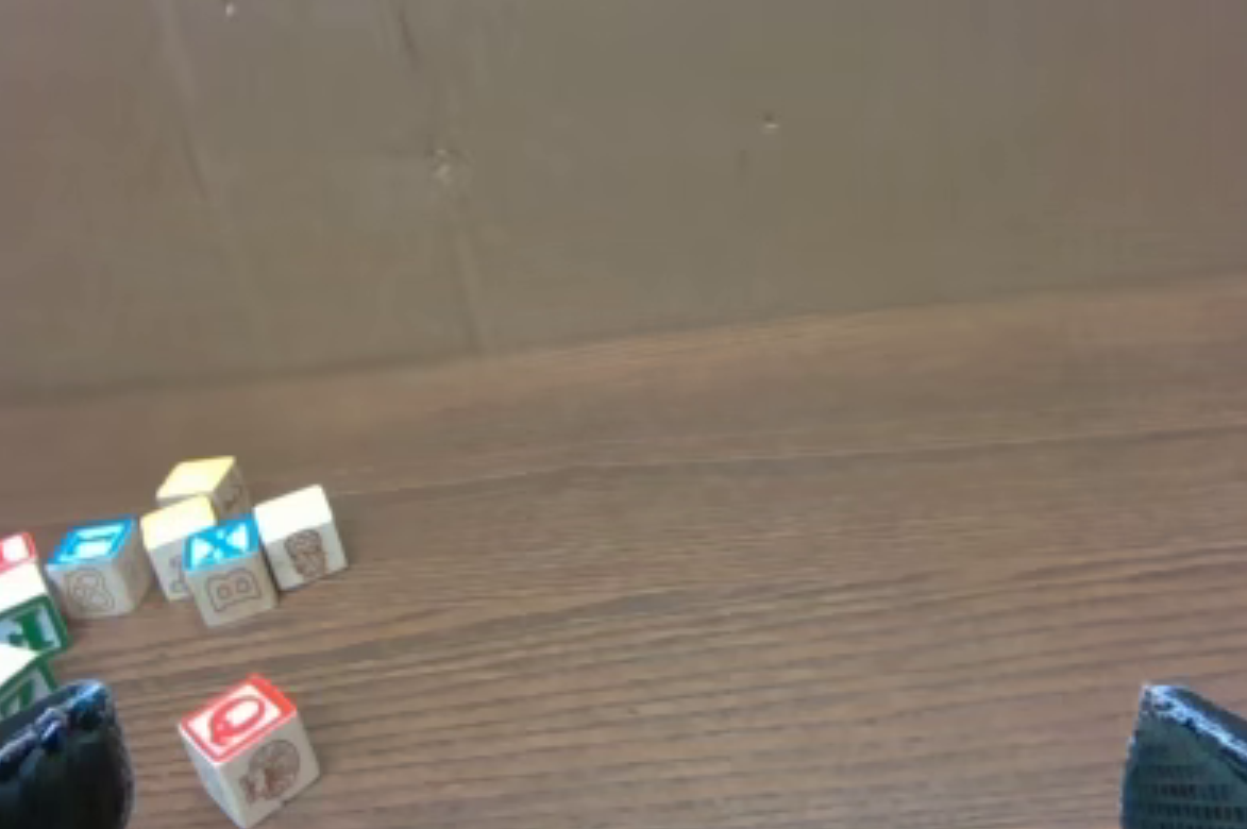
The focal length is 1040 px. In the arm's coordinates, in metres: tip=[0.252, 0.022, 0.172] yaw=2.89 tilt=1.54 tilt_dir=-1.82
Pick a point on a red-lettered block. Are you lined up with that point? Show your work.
Red-lettered block: at (240, 734)
Spot straight below the gripper: below the image
Gap right in the image: about -0.148 m
Gap up in the image: about 0.175 m
Image right, in the arm's axes = (cos(yaw), sin(yaw)) = (cos(2.89), sin(2.89)) = (-0.969, 0.249)
Image up, in the arm's axes = (-sin(yaw), cos(yaw)) = (-0.249, -0.969)
Move = gap right * image right + gap up * image up = -0.148 * (-0.969, 0.249) + 0.175 * (-0.249, -0.969) = (0.100, -0.206) m
Goal = tip + move = (0.252, 0.022) + (0.100, -0.206) = (0.352, -0.184) m
Distance to move = sqrt(0.100^2 + (-0.206)^2) = 0.229 m
Lined up (within 0.02 m)? 0.229 >= 0.02, so no
